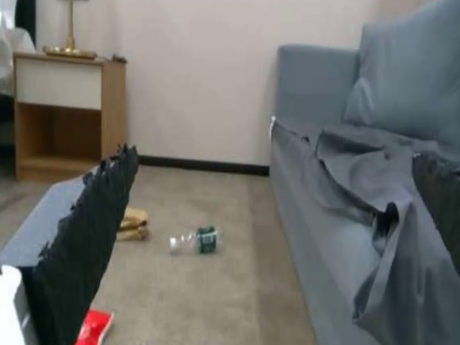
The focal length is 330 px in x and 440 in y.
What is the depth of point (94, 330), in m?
0.702
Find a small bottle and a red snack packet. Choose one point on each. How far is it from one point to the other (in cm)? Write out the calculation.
Small bottle: at (201, 241), depth ≈ 109.2 cm
Red snack packet: at (97, 322), depth ≈ 72.0 cm
Difference across the image ≈ 19.1 cm
Depth difference = 109.2 - 72.0 = 37.2 cm
Total distance = sqrt(difference across the image^2 + depth difference^2) = sqrt(19.1^2 + 37.2^2) = 41.8 cm
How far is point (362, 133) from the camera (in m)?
1.174
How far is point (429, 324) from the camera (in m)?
0.404
